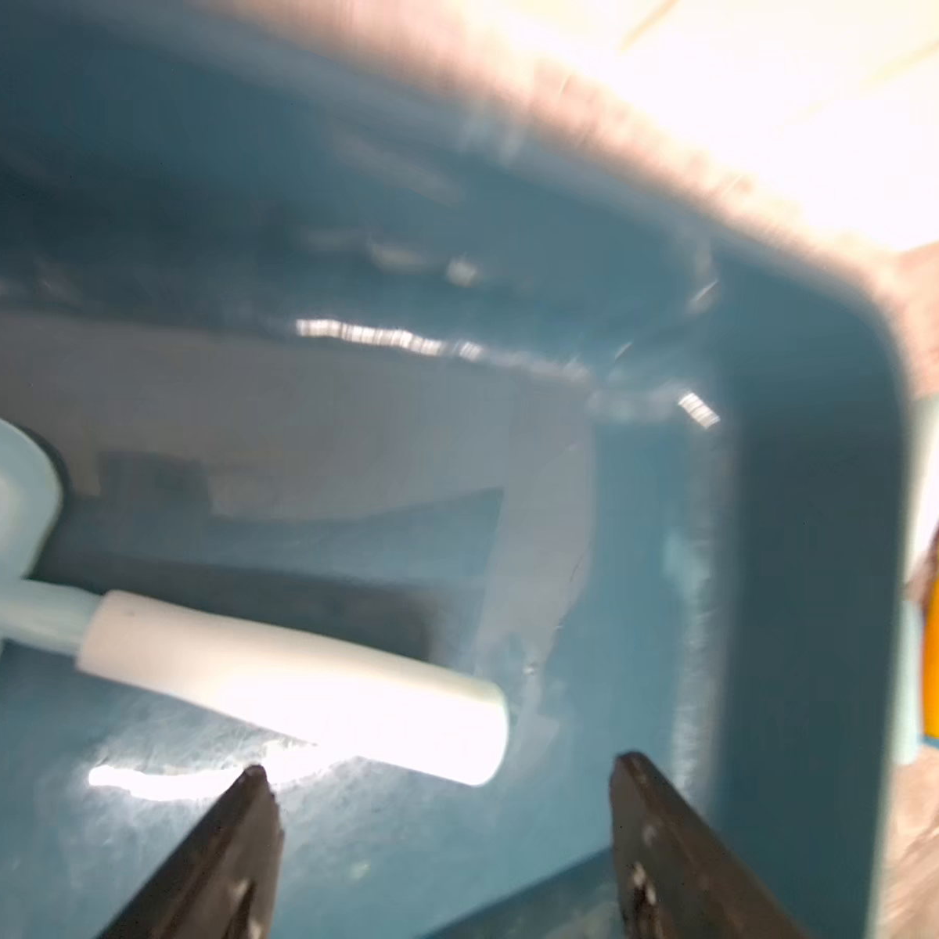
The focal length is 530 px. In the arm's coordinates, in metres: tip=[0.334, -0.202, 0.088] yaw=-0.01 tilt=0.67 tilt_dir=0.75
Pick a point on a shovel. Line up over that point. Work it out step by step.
Shovel: pixel (292, 674)
Spot straight below the gripper: (364, 692)
Gap right in the image ≈ -0.016 m
Gap up in the image ≈ 0.005 m
Image right, in the arm's axes = (cos(yaw), sin(yaw)) = (cos(-0.01), sin(-0.01)) = (1.000, -0.010)
Image up, in the arm's axes = (-sin(yaw), cos(yaw)) = (0.010, 1.000)
Move = gap right * image right + gap up * image up = -0.016 * (1.000, -0.010) + 0.005 * (0.010, 1.000) = (-0.016, 0.005) m
New position = tip + move = (0.334, -0.202) + (-0.016, 0.005) = (0.318, -0.197) m
Length of the move = sqrt((-0.016)^2 + 0.005^2) = 0.017 m
Already lined up (within 0.02 m)? 0.017 < 0.02, so yes
